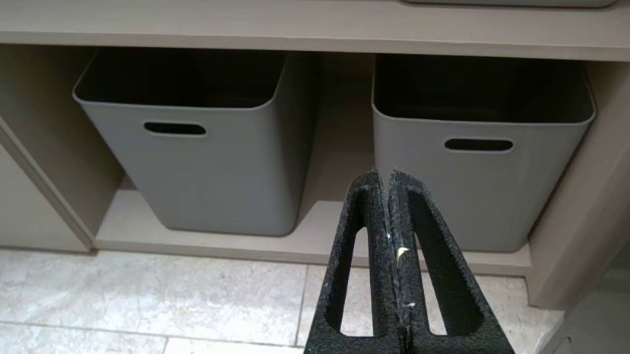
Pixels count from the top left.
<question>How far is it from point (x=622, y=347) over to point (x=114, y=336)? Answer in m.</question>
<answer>0.691 m</answer>
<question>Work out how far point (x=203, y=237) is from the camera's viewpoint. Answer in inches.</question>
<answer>32.5 in</answer>
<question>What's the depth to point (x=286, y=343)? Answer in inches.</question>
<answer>29.1 in</answer>
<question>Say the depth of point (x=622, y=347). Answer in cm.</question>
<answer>43.3 cm</answer>
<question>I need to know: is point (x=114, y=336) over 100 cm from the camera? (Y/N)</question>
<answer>N</answer>
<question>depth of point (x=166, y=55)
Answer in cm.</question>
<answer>81.4 cm</answer>
